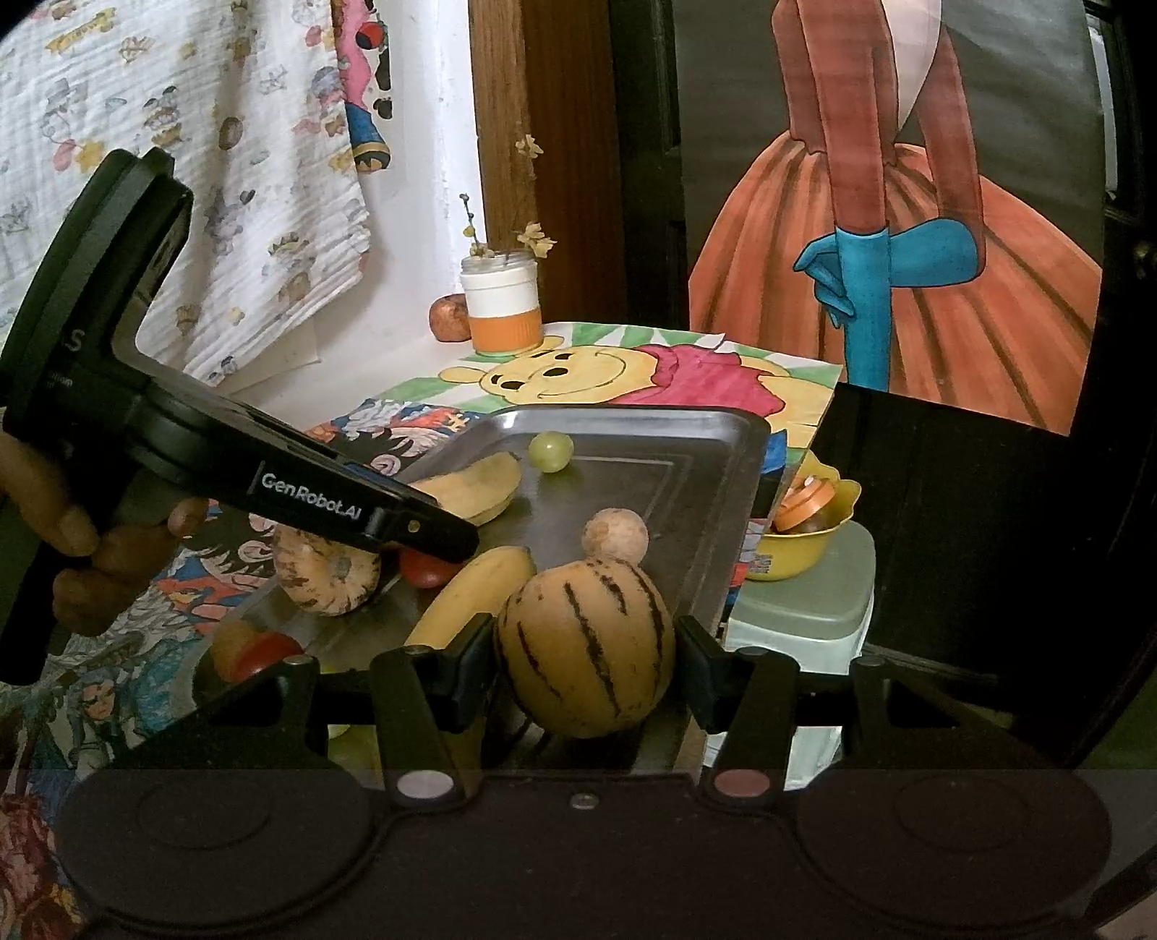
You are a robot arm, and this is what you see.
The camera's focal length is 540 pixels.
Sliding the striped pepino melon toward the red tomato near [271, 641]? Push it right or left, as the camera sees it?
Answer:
left
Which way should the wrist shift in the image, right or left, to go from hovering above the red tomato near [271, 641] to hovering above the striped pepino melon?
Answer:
right
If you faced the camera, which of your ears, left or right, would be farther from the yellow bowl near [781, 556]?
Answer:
right
